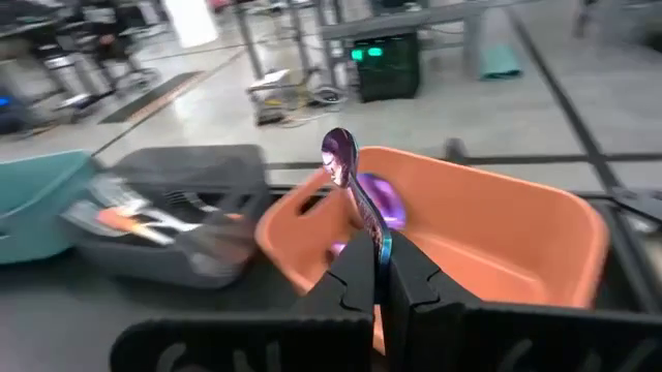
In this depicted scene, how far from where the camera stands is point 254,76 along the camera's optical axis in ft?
12.639

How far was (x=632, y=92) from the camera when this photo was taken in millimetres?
2054

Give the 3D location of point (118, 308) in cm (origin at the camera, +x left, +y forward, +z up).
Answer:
(21.5, 32.8, -11.8)

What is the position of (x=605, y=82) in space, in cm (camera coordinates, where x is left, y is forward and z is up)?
(-180.2, 222.7, 71.4)

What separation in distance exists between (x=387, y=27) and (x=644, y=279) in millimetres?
2571

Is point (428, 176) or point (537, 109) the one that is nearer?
point (428, 176)

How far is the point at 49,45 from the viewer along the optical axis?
155.56 inches

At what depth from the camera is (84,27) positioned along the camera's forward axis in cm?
411.9

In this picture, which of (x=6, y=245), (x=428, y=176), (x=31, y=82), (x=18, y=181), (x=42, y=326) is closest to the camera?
(x=428, y=176)

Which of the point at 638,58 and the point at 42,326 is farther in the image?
the point at 638,58

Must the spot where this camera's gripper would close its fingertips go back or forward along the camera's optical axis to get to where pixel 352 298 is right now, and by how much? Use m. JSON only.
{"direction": "back", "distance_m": 0.045}

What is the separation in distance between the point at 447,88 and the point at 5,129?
5.055m

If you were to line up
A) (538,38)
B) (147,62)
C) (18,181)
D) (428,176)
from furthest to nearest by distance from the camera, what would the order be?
(147,62), (538,38), (18,181), (428,176)

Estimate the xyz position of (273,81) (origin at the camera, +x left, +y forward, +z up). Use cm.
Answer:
(61.8, 330.1, 105.8)

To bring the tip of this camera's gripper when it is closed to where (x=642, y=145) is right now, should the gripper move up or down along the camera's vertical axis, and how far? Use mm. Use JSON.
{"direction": "up", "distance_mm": 234}

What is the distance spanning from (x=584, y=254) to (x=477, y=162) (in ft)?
5.679

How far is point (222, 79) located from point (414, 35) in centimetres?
273.7

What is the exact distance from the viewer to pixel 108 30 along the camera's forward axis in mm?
4306

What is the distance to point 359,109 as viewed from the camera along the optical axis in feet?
8.805

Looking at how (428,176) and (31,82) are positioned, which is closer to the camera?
(428,176)

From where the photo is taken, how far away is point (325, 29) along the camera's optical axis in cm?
279.9

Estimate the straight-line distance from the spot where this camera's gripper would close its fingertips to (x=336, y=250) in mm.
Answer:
208

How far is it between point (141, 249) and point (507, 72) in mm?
2927

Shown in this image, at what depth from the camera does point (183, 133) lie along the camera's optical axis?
9.995 ft

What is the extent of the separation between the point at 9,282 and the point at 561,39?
3.820 m

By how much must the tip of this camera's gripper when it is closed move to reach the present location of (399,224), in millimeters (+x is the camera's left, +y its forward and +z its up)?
(-46, 193, -14)

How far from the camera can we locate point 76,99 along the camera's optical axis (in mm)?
4224
